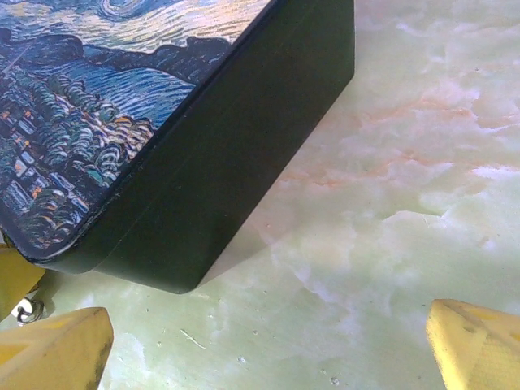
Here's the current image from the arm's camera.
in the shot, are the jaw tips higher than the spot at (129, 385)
Yes.
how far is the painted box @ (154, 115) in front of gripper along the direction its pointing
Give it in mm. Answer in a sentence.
Along where the gripper points, the separation between its tips and the painted box @ (154, 115) is 35mm.
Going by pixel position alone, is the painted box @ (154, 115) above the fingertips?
Yes.
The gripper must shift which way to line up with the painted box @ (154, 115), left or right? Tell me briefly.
The painted box @ (154, 115) is positioned to the gripper's left.
